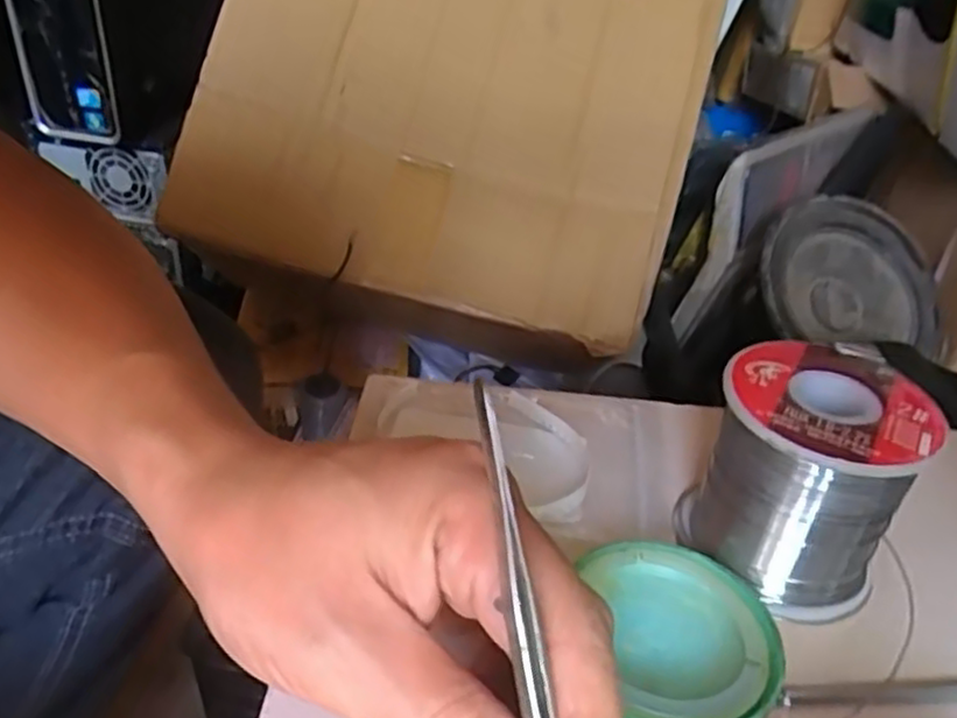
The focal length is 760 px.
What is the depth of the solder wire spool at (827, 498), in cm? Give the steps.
Edges: (870, 350), (747, 583)
Physical size ≈ 8.7 cm
Size in the image = √((870 - 747)² + (583 - 350)²) = 263 px
Depth = focal length · physical size / size in the image = 760 · 8.7 / 263 = 25.1 cm
